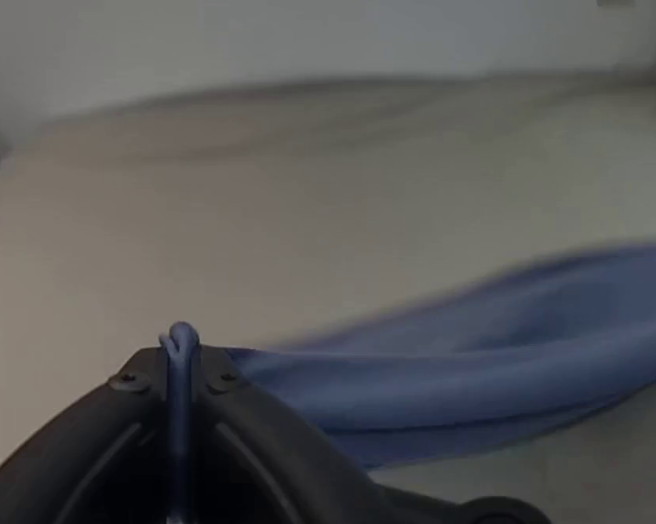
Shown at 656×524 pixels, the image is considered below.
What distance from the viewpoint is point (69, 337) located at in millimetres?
447

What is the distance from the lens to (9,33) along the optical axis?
84.2 cm

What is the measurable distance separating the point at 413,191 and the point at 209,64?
2.128 ft

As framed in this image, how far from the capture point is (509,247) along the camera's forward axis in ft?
1.911

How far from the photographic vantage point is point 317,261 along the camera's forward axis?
57.0cm

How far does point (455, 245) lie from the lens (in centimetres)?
59.0

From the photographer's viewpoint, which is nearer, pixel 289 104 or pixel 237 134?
pixel 237 134

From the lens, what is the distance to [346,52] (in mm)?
1046

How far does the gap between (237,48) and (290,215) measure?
23.36 inches

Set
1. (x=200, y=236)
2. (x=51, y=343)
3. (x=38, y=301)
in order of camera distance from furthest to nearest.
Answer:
1. (x=200, y=236)
2. (x=38, y=301)
3. (x=51, y=343)

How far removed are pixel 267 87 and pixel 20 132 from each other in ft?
2.441

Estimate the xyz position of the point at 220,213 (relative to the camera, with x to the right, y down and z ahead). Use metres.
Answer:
(-0.158, -0.071, 0.649)

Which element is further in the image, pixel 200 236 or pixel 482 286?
pixel 200 236

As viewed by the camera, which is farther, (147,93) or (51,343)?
(147,93)

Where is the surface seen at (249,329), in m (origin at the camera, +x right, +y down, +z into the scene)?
(-0.081, 0.073, 0.480)

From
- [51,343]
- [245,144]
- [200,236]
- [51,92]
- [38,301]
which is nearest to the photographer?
[51,343]

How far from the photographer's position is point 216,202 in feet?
2.211

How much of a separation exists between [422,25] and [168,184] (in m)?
0.768

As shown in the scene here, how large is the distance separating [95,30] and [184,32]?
0.237m

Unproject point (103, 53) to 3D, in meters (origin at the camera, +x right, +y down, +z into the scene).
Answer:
(-0.556, -0.527, 0.938)

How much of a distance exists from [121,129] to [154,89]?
183 millimetres

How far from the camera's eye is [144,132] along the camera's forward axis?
0.899m

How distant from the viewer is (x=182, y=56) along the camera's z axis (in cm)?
98.4
